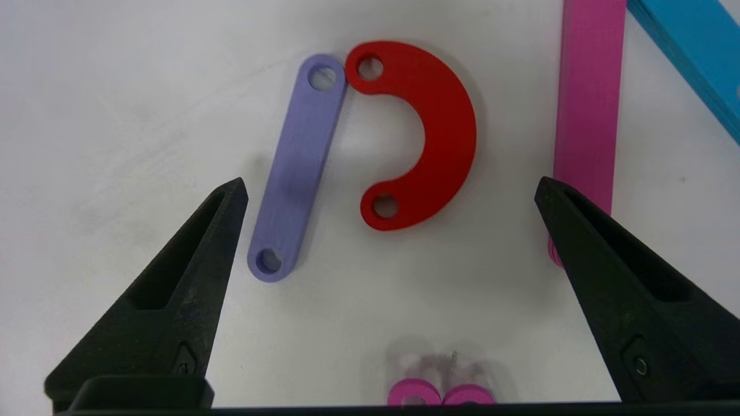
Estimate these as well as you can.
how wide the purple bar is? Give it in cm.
1.9 cm

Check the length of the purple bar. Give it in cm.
8.8 cm

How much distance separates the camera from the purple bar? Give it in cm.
13.9 cm

